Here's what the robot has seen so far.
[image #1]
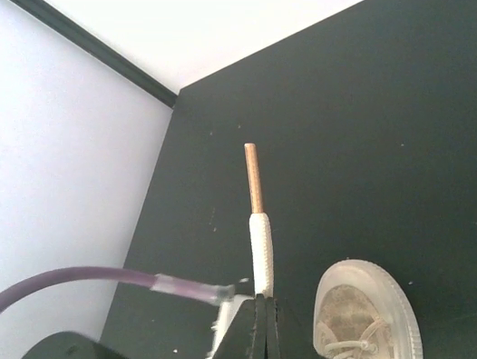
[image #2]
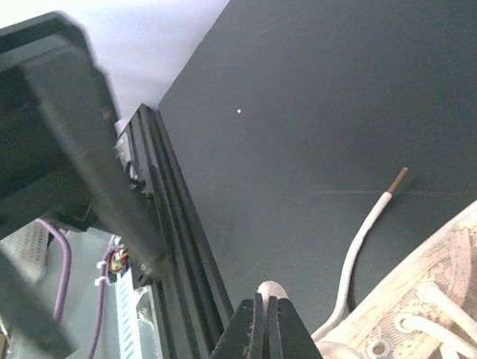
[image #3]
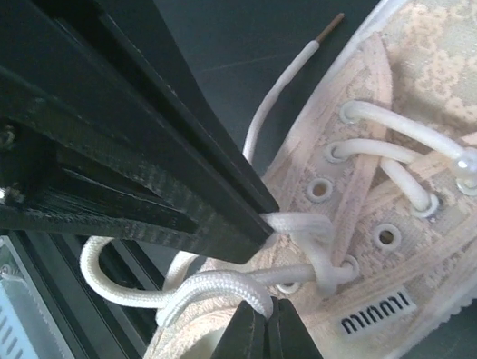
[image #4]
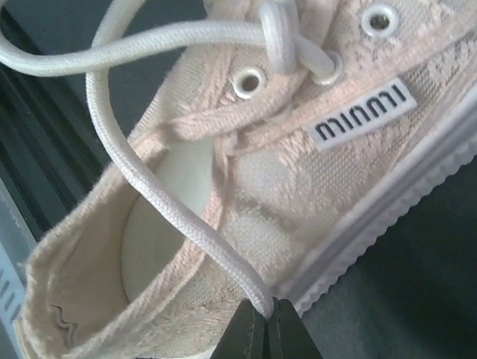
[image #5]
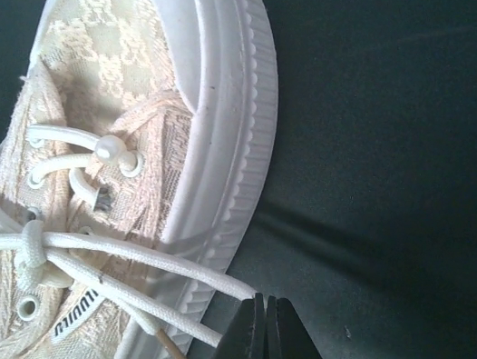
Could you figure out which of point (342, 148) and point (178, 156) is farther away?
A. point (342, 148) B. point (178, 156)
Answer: A. point (342, 148)
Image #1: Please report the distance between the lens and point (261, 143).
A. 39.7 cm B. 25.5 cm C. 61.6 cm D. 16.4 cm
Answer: C. 61.6 cm
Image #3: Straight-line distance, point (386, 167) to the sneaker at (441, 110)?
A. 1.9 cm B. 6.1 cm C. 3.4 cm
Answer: C. 3.4 cm
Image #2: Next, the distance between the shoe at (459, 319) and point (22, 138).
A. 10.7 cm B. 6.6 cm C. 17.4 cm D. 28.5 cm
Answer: C. 17.4 cm
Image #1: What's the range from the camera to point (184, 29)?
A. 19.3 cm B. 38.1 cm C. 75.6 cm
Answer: C. 75.6 cm
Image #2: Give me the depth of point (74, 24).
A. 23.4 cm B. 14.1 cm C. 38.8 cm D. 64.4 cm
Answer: B. 14.1 cm
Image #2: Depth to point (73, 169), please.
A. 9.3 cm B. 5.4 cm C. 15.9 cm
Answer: C. 15.9 cm
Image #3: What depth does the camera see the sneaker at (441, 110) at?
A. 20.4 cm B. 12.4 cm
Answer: B. 12.4 cm
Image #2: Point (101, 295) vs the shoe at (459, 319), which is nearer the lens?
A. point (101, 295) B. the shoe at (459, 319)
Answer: B. the shoe at (459, 319)
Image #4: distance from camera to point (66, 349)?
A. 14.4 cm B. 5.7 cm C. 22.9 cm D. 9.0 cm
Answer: D. 9.0 cm
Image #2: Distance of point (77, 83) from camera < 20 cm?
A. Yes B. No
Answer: A. Yes
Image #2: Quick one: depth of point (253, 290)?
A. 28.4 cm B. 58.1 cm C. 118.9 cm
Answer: A. 28.4 cm
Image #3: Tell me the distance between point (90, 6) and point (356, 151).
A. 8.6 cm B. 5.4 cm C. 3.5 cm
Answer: A. 8.6 cm
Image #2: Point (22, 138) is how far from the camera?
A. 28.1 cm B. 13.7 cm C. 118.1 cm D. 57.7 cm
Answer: B. 13.7 cm
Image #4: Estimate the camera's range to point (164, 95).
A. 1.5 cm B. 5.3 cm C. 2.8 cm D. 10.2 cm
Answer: D. 10.2 cm
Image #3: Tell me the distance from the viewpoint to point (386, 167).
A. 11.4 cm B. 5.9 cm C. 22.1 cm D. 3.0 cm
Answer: A. 11.4 cm
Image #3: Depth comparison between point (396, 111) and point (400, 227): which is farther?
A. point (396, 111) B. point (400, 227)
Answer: A. point (396, 111)
